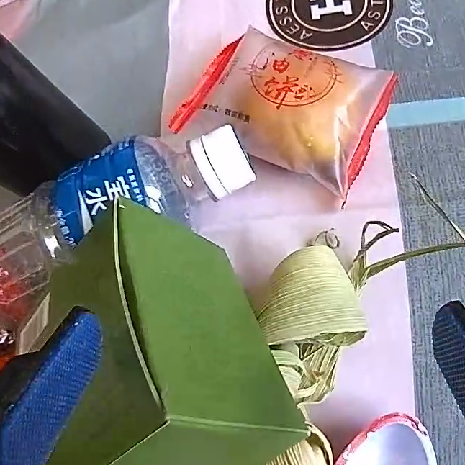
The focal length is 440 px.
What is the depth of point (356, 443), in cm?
16.1
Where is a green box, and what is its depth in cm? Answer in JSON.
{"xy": [187, 404], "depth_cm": 10.3}
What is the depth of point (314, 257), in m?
0.183
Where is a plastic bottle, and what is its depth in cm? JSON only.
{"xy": [11, 254], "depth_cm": 18.6}
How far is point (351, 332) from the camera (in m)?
0.169
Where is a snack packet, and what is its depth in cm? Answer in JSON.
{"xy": [303, 111], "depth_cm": 21.2}
